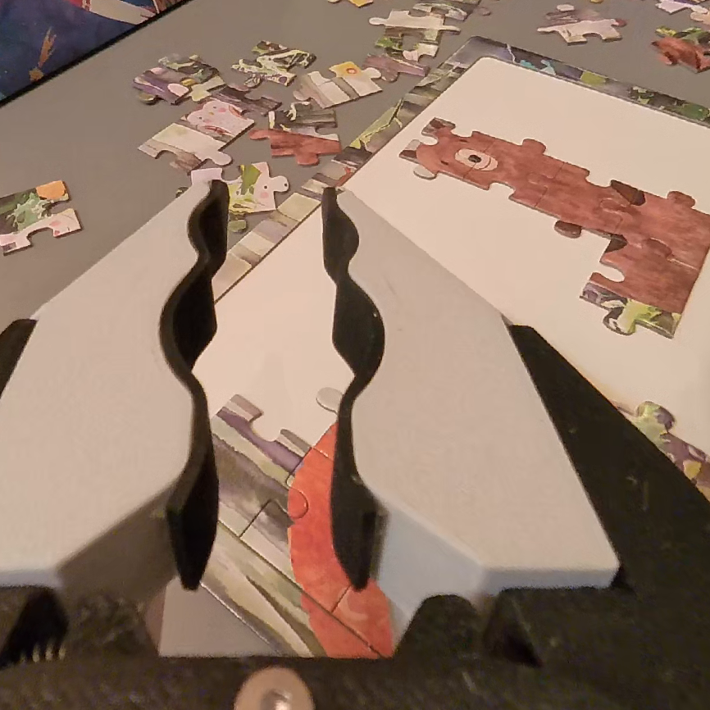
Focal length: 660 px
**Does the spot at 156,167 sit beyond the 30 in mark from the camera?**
No.

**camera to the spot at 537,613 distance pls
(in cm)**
It's about 6.7 cm away.

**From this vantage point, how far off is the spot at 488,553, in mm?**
71 mm or so.

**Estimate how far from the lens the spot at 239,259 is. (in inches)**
Approximately 9.8 in.

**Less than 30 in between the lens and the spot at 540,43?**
Yes.

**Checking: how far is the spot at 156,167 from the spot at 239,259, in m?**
Roughly 0.071 m in a straight line.

